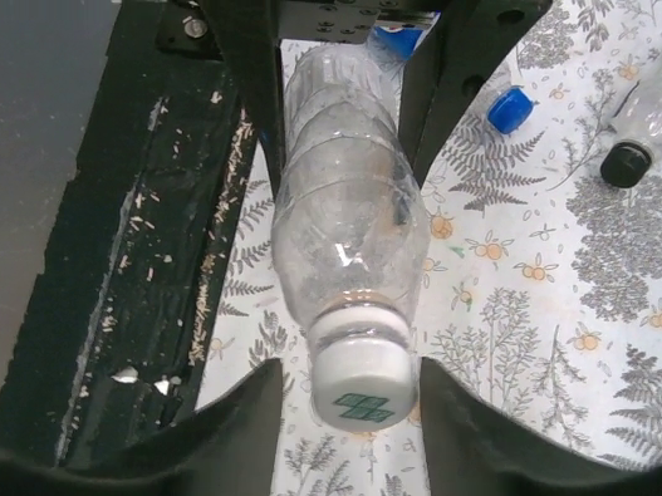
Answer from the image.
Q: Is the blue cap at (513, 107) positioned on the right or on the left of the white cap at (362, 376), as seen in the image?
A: Right
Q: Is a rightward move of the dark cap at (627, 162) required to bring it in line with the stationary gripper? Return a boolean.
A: False
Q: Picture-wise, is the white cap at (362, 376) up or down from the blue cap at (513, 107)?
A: Down
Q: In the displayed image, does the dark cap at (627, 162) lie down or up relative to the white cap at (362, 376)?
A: Up
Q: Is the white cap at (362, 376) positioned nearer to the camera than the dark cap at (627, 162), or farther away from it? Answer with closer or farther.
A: Closer
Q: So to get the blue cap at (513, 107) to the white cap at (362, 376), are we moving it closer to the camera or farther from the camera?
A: Closer
